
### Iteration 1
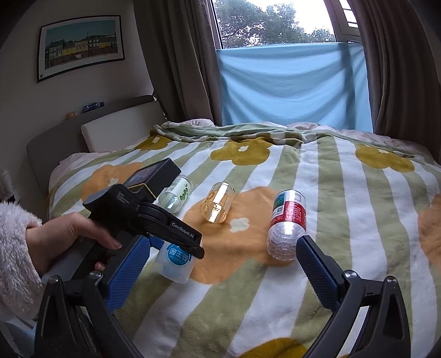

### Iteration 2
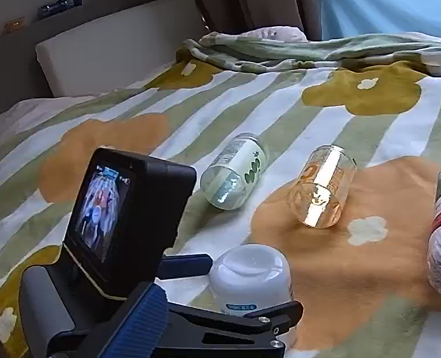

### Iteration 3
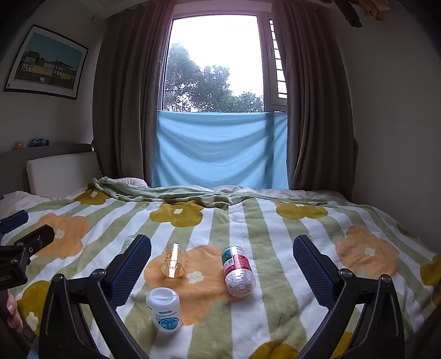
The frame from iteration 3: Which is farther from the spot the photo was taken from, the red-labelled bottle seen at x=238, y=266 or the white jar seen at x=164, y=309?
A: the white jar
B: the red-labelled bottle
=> B
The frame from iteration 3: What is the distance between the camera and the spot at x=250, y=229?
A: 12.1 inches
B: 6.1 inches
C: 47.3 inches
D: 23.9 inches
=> D
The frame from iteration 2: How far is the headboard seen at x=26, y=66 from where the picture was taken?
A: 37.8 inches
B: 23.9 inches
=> A
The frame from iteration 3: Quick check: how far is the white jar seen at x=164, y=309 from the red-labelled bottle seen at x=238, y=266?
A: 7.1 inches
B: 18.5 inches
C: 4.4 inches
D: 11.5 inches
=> A
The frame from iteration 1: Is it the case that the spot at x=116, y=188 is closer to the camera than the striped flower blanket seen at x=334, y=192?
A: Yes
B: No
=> A
